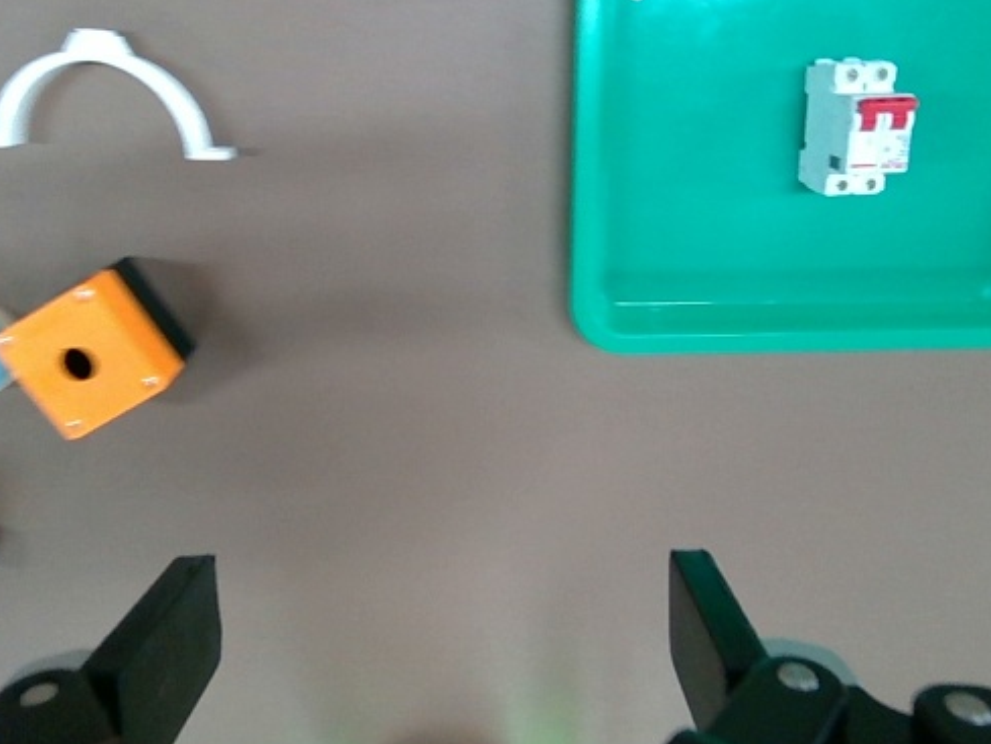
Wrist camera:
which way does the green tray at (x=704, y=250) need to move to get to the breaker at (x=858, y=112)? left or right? right
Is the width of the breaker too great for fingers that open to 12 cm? no
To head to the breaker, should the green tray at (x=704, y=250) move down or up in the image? up
